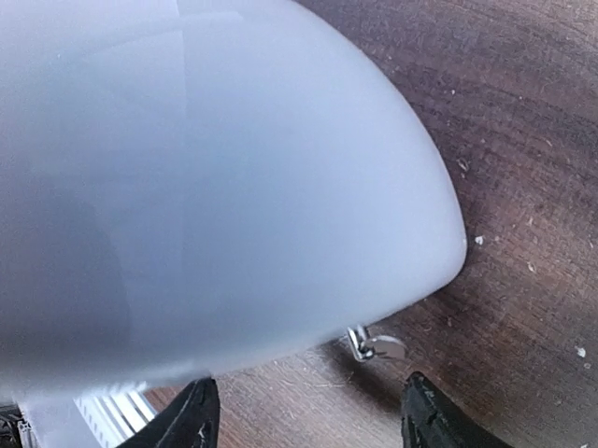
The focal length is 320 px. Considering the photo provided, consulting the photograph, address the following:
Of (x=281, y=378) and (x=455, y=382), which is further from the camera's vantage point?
(x=281, y=378)

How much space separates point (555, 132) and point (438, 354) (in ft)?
0.308

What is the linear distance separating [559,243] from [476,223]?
3.3 centimetres

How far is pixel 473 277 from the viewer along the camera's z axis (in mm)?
101

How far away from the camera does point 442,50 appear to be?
0.109 meters

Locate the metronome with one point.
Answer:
[206,168]

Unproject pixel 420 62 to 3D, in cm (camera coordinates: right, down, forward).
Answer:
(4.8, -6.6, 11.3)

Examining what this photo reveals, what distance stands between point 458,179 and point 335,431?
11.7 centimetres

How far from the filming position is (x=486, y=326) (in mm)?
97

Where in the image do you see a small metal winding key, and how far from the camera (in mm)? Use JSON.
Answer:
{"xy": [376, 348], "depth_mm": 115}

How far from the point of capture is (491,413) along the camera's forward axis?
0.298 feet

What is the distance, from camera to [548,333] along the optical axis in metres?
0.085

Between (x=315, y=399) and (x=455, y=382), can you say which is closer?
(x=455, y=382)

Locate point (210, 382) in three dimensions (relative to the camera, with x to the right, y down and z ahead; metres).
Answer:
(-0.030, 0.052, 0.092)

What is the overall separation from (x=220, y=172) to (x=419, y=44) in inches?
4.45

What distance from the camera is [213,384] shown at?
0.095 metres

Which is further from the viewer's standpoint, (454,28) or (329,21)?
(329,21)

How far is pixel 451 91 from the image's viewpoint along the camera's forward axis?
10.7cm

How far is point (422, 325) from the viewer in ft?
0.353
